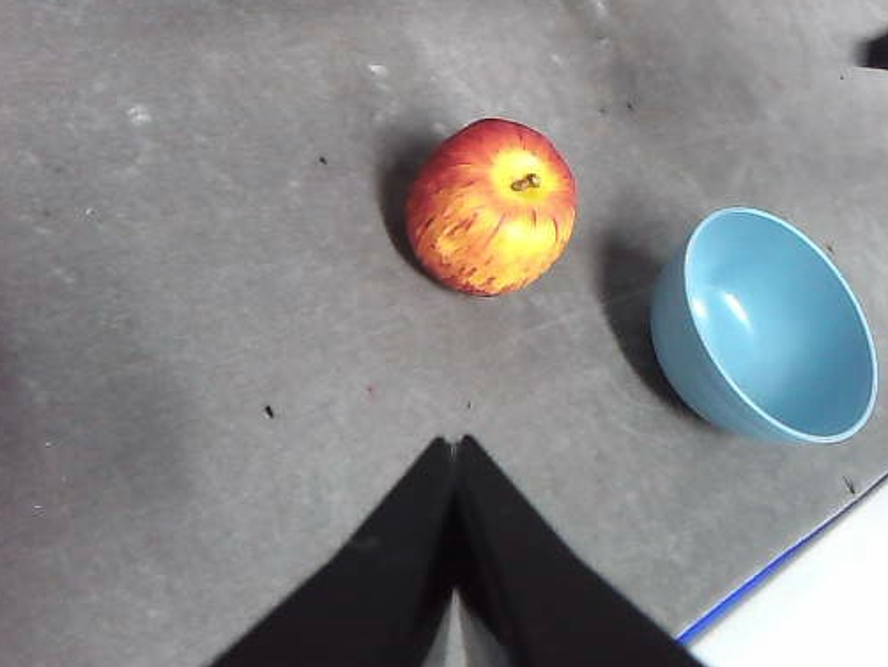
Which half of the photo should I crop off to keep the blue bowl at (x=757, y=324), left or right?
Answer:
left
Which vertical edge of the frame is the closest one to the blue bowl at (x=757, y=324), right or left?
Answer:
right
